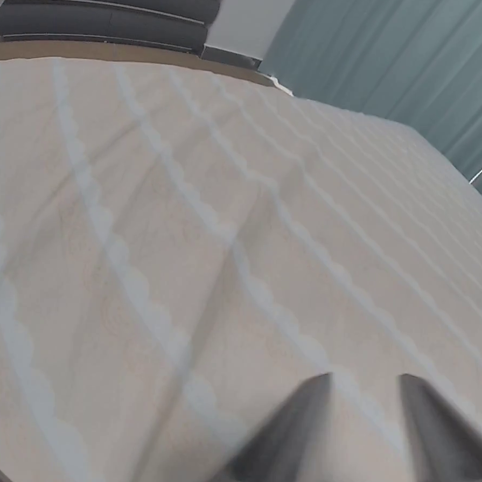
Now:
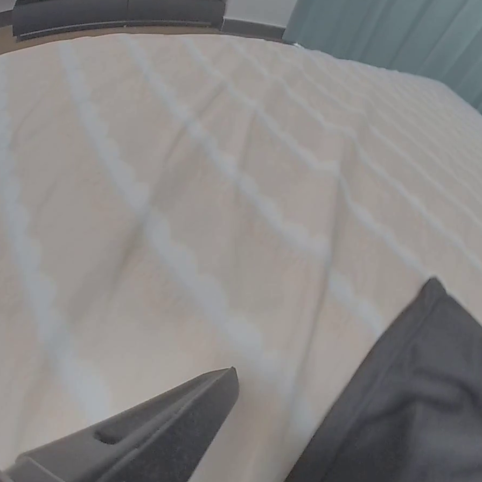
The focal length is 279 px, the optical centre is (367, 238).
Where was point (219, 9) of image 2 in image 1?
[201, 35]
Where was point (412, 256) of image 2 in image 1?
[316, 348]
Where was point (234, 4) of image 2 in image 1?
[216, 32]
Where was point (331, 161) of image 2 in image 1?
[235, 221]
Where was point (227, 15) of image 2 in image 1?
[208, 43]
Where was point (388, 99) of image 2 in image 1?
[340, 143]
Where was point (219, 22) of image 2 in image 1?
[199, 49]
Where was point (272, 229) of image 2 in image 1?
[127, 314]
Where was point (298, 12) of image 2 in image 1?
[276, 45]
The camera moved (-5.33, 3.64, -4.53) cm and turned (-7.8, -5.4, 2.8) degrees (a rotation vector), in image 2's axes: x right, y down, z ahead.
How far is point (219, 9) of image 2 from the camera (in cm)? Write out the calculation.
Match in image 1: (201, 35)
Lens distortion: too large to triangulate
Estimated depth ≈ 125.4 cm
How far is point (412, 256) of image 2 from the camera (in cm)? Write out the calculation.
Match in image 1: (316, 348)
Lens distortion: too large to triangulate
Estimated depth ≈ 24.0 cm
